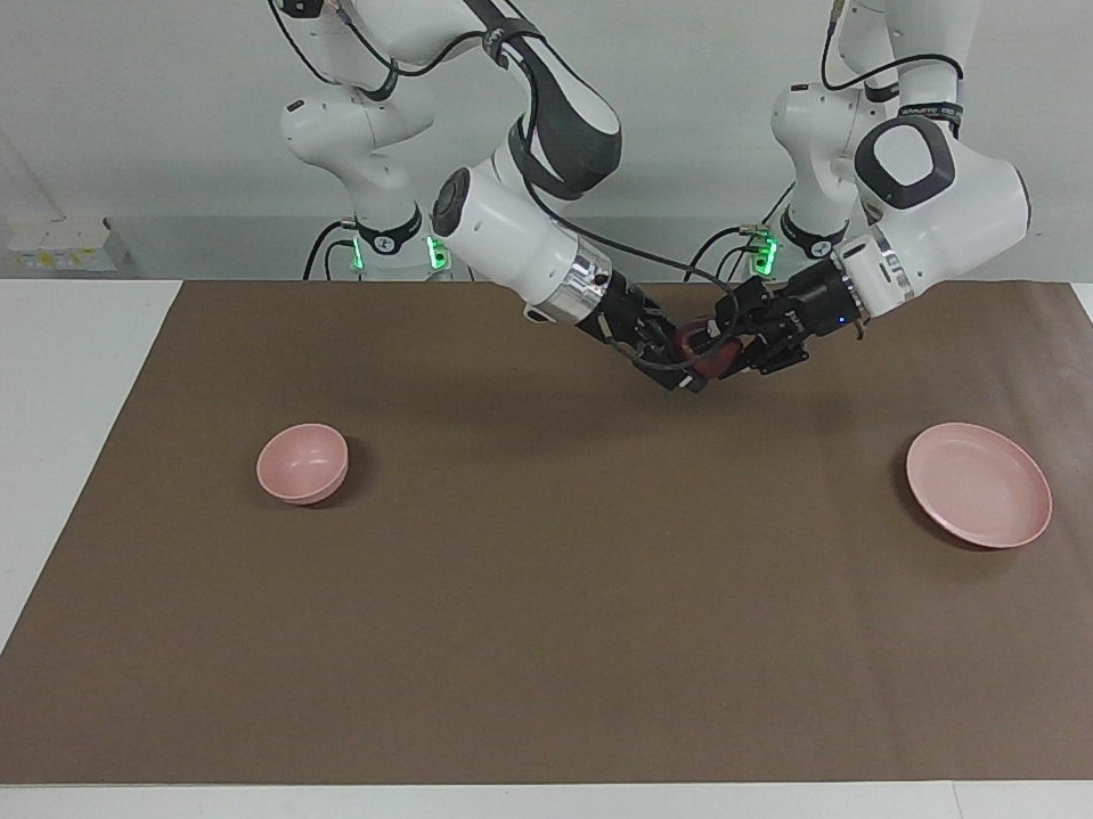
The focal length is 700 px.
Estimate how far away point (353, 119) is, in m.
1.101
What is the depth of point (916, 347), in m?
1.147
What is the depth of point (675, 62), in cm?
157.7
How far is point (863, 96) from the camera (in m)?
1.102
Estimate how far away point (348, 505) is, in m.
0.972
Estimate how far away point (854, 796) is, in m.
0.769
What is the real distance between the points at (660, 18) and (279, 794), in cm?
153.6
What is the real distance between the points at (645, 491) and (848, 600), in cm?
30.0
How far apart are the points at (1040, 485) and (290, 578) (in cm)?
103.3
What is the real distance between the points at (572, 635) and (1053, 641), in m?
0.601
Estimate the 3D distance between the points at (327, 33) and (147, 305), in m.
0.569
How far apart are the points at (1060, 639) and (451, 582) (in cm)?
77.1
